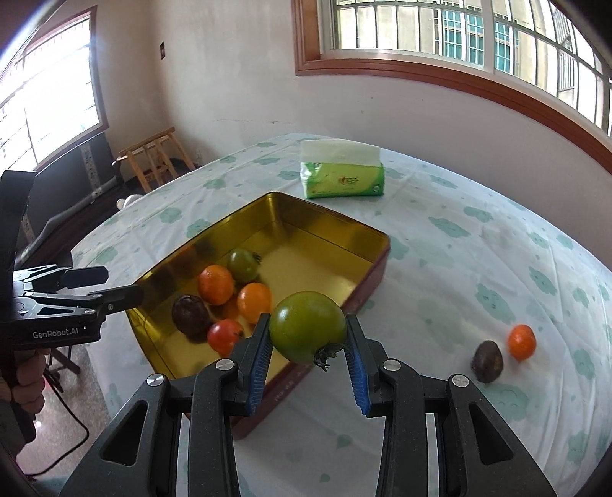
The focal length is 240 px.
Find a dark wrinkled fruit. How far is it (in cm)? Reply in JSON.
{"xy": [192, 320], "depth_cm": 19.8}
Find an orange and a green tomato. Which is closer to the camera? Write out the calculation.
Orange: pixel (256, 296), depth ≈ 20.7 cm
Green tomato: pixel (306, 323), depth ≈ 9.6 cm
Compare the depths: 9.6 < 20.7
Closer to the camera: green tomato
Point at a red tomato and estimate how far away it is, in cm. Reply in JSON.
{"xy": [224, 333], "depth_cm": 18.1}
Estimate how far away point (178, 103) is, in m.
1.651
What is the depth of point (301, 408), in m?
0.160
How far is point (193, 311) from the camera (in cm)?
20.0
